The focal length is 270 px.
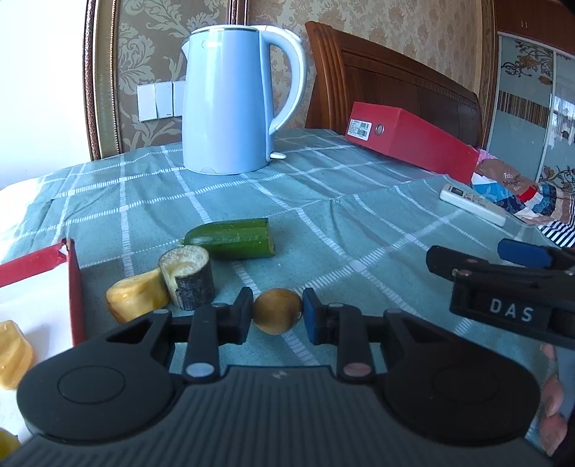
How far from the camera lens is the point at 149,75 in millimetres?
503

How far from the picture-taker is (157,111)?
1.815ft

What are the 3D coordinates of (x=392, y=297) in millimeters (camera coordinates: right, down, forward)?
(91, 55, 195)

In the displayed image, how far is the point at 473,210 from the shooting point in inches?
13.18

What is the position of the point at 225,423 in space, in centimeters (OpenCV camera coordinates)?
(-1.1, 3.9, 4.3)

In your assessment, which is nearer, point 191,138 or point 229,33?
point 229,33

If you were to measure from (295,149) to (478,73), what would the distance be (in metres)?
2.179

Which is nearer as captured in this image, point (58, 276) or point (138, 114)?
point (58, 276)

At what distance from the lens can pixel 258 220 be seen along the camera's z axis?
222mm

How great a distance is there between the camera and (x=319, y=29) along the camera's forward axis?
2.204ft

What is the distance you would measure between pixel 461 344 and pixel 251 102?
0.388m

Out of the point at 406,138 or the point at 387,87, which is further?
the point at 387,87

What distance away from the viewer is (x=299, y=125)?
0.862 meters

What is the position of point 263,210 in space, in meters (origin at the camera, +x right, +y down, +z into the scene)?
(-0.018, -0.019, 0.304)

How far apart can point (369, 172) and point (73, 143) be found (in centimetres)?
64.7

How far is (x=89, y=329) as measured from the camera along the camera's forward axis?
143 mm

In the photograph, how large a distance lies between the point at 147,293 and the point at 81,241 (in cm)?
15.1

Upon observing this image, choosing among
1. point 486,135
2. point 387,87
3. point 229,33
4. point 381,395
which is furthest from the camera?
point 486,135

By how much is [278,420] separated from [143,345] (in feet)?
0.150

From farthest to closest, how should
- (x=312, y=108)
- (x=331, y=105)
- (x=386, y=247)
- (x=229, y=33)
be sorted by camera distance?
(x=312, y=108) → (x=331, y=105) → (x=229, y=33) → (x=386, y=247)

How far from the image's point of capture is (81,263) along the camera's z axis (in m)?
0.201

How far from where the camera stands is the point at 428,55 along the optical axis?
3.503 feet

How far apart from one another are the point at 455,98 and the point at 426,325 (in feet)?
5.893
